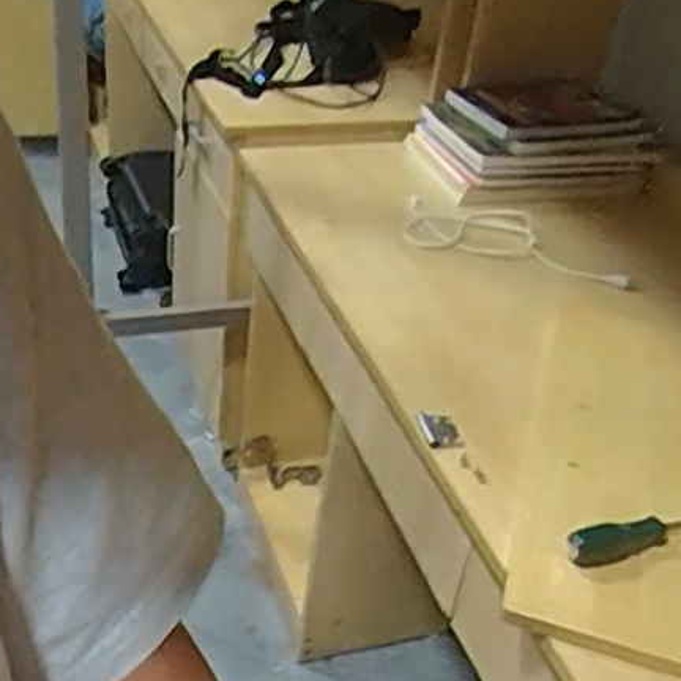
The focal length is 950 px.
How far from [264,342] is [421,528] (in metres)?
0.748

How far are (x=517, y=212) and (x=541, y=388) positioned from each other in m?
0.357

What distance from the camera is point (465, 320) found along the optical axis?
113.8cm

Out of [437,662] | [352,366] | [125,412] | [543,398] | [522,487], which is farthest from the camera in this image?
[437,662]

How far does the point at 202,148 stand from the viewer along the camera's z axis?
168.6 cm

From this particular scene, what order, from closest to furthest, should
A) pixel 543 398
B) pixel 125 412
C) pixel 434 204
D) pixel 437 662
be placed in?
pixel 125 412 < pixel 543 398 < pixel 434 204 < pixel 437 662

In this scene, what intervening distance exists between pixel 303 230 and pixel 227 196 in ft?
1.307

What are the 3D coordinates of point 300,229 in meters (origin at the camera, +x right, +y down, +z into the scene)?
(-0.054, -0.147, 1.272)

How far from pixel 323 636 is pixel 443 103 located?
0.848m

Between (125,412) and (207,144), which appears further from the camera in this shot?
(207,144)

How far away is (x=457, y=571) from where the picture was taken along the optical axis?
3.053ft

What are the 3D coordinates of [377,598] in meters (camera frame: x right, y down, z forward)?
(0.057, 0.400, 1.464)

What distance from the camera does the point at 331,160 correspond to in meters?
1.416

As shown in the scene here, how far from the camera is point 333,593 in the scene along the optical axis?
1498 millimetres

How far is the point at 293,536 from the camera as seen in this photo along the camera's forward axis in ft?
5.103

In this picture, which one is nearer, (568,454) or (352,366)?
(568,454)

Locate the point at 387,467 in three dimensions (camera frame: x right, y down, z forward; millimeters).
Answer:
(52, 143, 1065)

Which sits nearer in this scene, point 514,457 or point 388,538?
point 514,457

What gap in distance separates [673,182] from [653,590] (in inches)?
27.68

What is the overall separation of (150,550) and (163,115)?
185.2 cm

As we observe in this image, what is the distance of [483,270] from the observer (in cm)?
122.3

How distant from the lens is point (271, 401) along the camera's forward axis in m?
1.713

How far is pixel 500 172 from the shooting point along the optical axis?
1320 mm
